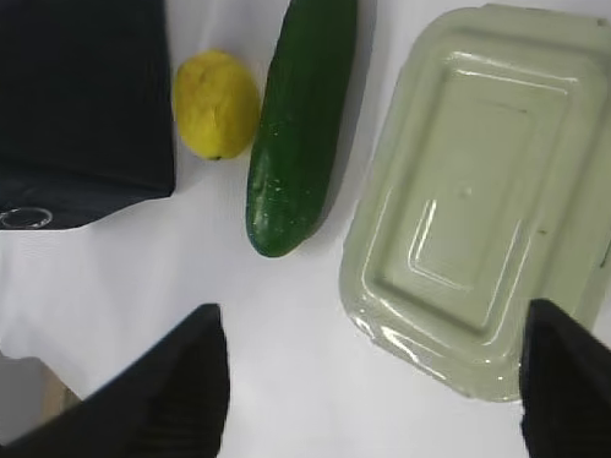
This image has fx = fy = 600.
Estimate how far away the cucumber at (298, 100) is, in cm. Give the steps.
Physical span ≈ 4.2 cm
Edge pixels: (265, 94), (342, 110)
Span in the image = √((342 − 265)² + (110 − 94)²) = 79 px
Distance = focal length × physical span / span in the image = 600 × 4.2 / 79 = 31.9 cm
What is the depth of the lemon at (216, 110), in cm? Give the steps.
Physical span ≈ 6.6 cm
Edge pixels: (216, 50), (216, 158)
Span in the image = 158 − 50 = 108 px
Distance = focal length × physical span / span in the image = 600 × 6.6 / 108 = 36.7 cm
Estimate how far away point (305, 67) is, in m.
0.320
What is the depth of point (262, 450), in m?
0.366
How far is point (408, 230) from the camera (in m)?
0.246
